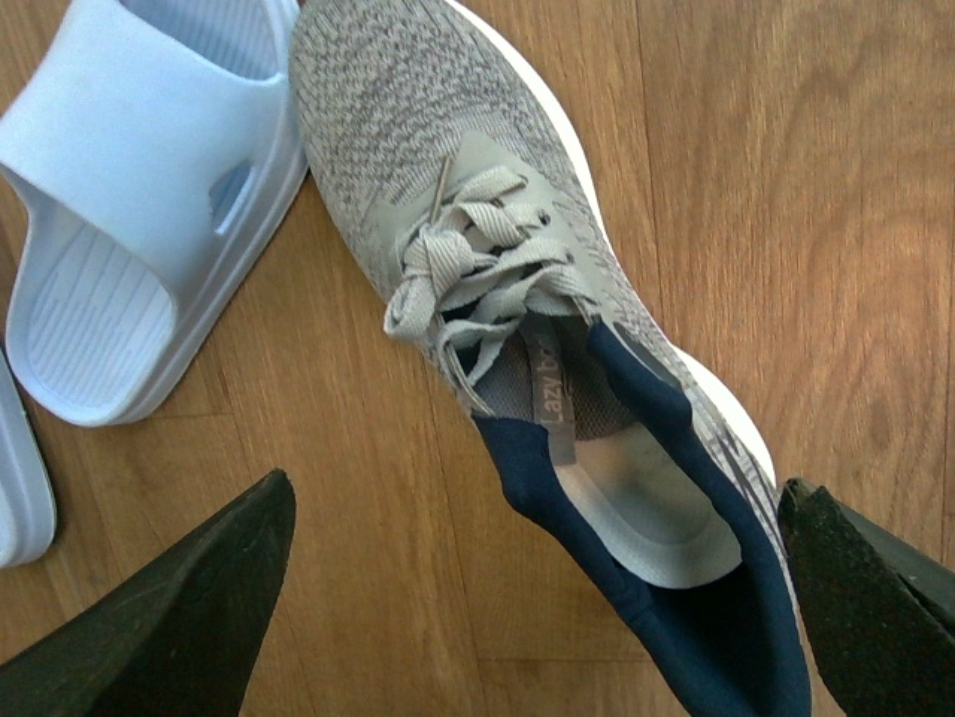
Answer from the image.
How far should you strafe to line up with the white slipper seen at (154, 160) in mm? A rough figure will do.
left 126 millimeters
Which horizontal and vertical shift centers the end effector on the sneaker in mm? A rough figure will do.
left 16 millimeters, up 34 millimeters
Distance from the jaw tips to the sneaker along the approach axis in mm? A rough figure will do.
approximately 104 millimeters
How far in front of the end effector tip, along its axis, is the white slipper seen at (154, 160) in mm? A rough figure will do.
approximately 148 millimeters
